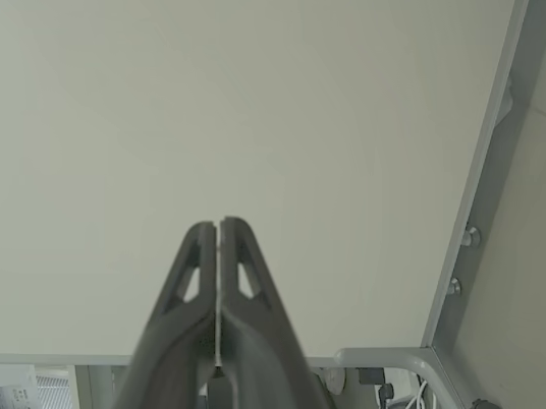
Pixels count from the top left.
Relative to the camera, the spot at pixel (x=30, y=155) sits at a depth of 25.4in.
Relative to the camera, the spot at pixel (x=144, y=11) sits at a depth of 22.3in.
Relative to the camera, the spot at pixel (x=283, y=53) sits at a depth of 24.2in.
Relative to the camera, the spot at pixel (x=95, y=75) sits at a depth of 23.7in.
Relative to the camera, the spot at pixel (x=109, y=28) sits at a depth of 22.6in.
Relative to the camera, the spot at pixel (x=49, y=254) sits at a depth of 28.7in.
